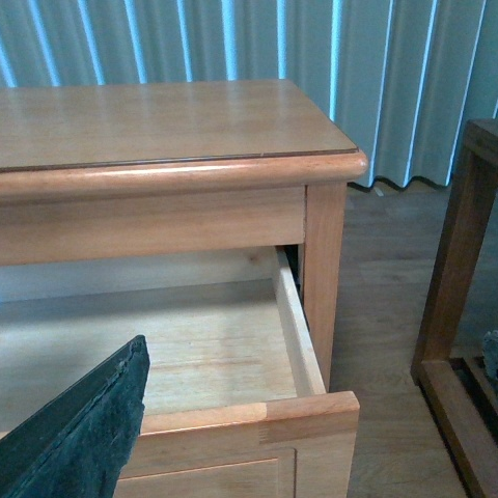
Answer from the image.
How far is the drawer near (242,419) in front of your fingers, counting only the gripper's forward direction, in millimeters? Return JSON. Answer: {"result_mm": 84}
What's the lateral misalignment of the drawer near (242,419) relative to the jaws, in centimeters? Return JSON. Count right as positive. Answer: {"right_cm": -2.8}
